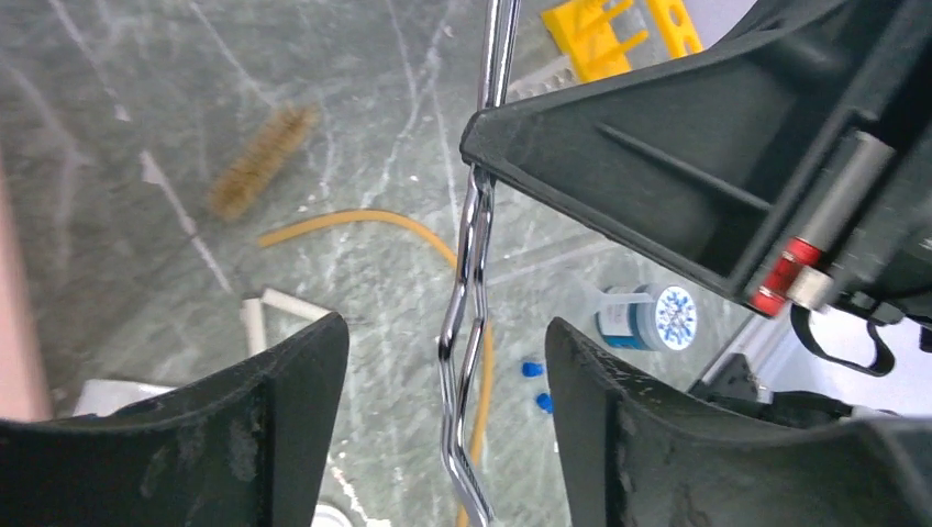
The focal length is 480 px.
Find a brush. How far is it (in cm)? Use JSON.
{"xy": [241, 183], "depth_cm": 31.3}
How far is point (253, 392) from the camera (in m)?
0.084
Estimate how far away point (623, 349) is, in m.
0.493
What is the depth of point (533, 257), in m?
0.441
